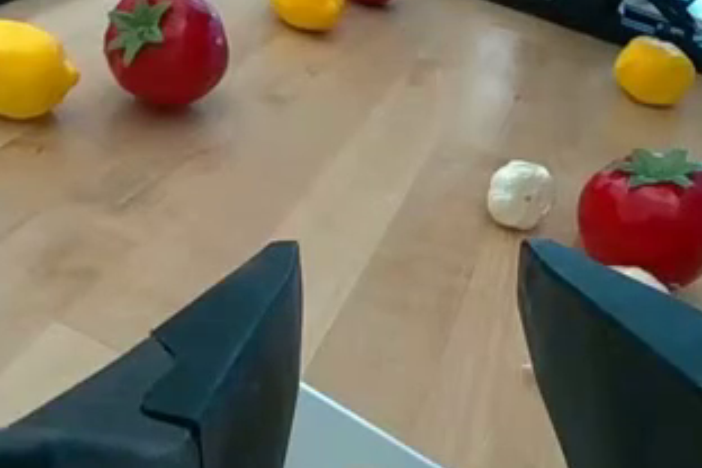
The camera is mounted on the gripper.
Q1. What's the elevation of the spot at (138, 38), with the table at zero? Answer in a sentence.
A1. The spot at (138, 38) is 4.8 cm above the table.

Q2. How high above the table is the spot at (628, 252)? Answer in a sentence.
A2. Relative to the table, the height of the spot at (628, 252) is 2.9 cm.

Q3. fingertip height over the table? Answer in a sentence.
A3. To bring its tips level with the table, the hand must descend 15.6 cm.

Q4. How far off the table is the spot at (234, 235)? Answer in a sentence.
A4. Measured up from the table, the spot at (234, 235) is at 0.0 cm.

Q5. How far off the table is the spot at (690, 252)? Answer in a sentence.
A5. Measured up from the table, the spot at (690, 252) is at 3.9 cm.

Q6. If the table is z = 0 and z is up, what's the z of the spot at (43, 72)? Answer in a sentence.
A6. Relative to the table, the height of the spot at (43, 72) is 3.2 cm.

